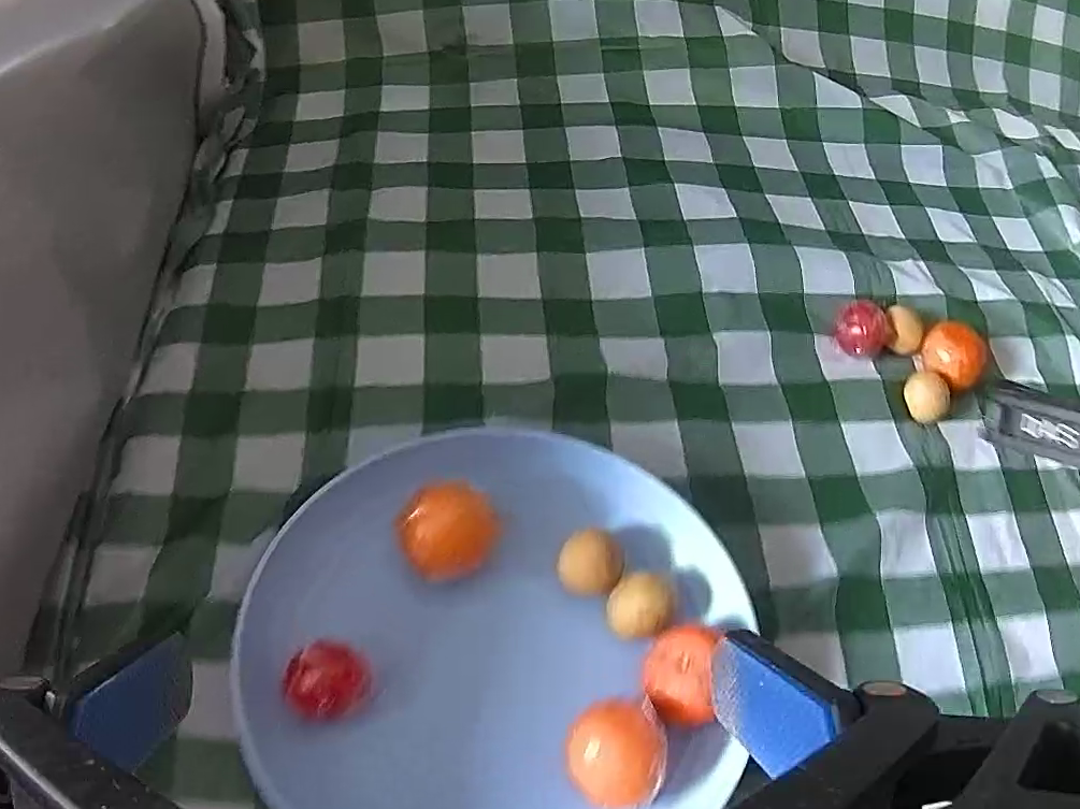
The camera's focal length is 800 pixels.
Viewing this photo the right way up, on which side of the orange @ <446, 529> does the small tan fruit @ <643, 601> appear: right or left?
right
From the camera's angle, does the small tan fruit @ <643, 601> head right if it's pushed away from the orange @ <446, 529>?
yes
